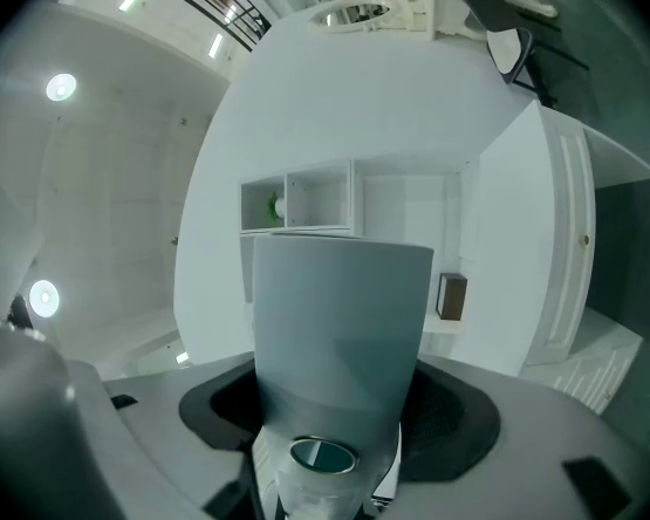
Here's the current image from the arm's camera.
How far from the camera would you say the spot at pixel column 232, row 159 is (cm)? That's 123.8 centimetres.
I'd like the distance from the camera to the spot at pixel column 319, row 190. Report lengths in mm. It's about 992 millimetres away.
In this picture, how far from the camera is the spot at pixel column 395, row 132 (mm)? Around 751 millimetres.
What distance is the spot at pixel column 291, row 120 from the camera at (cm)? That's 99.5 centimetres.
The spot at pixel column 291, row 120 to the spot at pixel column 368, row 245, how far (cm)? Straight line: 132.7 centimetres.
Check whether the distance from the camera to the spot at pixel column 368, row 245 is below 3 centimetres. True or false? False
